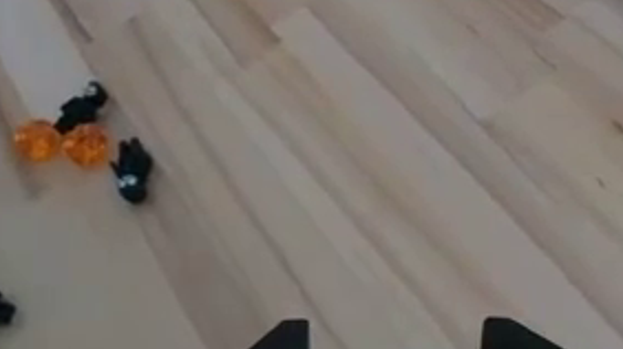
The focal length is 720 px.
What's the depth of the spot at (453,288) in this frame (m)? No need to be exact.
0.31 m
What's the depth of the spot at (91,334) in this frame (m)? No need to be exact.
0.34 m
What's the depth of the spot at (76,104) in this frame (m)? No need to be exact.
0.41 m
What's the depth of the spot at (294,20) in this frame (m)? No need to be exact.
0.41 m
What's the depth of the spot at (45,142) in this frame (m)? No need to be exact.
0.40 m
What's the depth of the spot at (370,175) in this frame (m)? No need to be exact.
0.35 m
